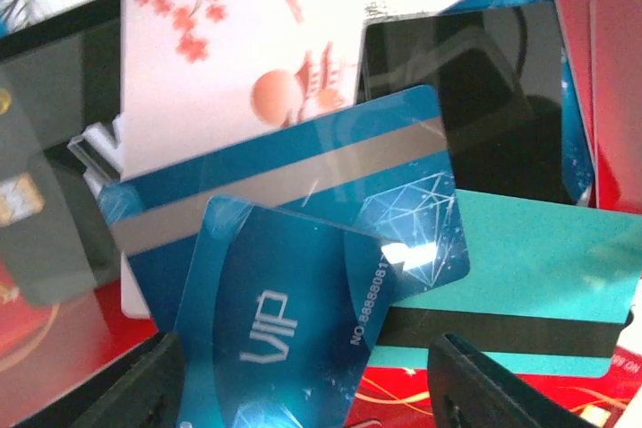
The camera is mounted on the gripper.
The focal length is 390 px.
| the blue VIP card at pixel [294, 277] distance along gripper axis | 1.3 cm |
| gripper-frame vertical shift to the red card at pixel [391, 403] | down: 3.1 cm |
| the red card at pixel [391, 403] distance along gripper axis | 1.1 cm |
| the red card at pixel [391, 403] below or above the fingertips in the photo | below |
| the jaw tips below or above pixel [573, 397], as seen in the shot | above |
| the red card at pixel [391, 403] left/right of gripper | right |
